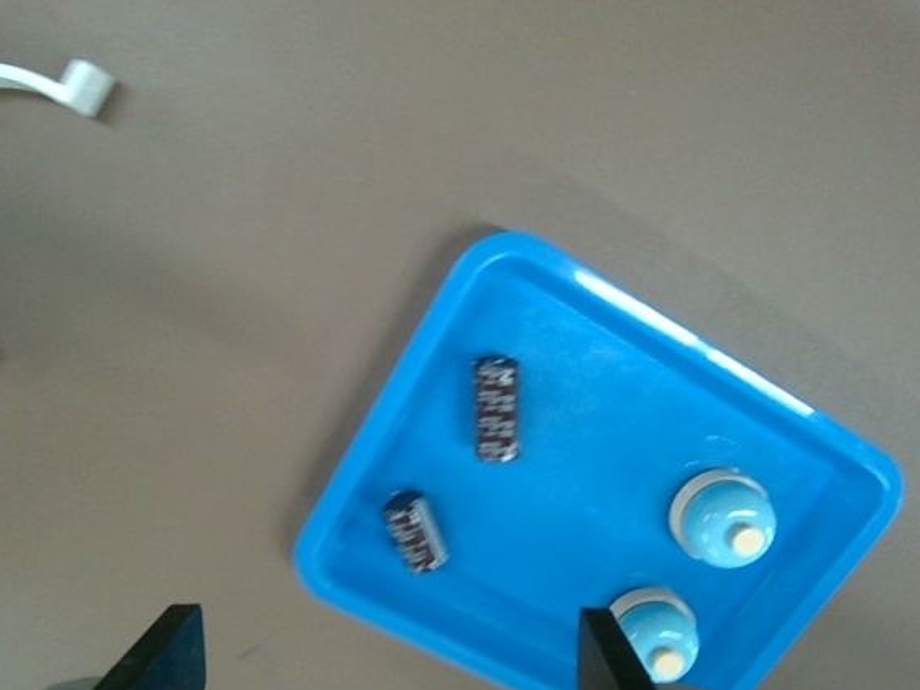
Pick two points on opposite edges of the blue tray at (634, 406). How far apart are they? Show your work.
Actual size ~ 26.2 cm
Edge pixels: (500, 682), (704, 341)
Size in the image = sqrt((704 - 500)**2 + (682 - 341)**2) = 397 px
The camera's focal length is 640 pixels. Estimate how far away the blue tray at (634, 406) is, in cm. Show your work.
Distance = focal length * actual size / size in the image = 640 * 26.2 / 397 = 42.2 cm
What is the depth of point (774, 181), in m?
0.382
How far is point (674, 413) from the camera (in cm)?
41.7
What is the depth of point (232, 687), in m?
0.461
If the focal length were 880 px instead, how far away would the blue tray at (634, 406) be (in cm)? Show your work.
Distance = focal length * actual size / size in the image = 880 * 26.2 / 397 = 58.1 cm
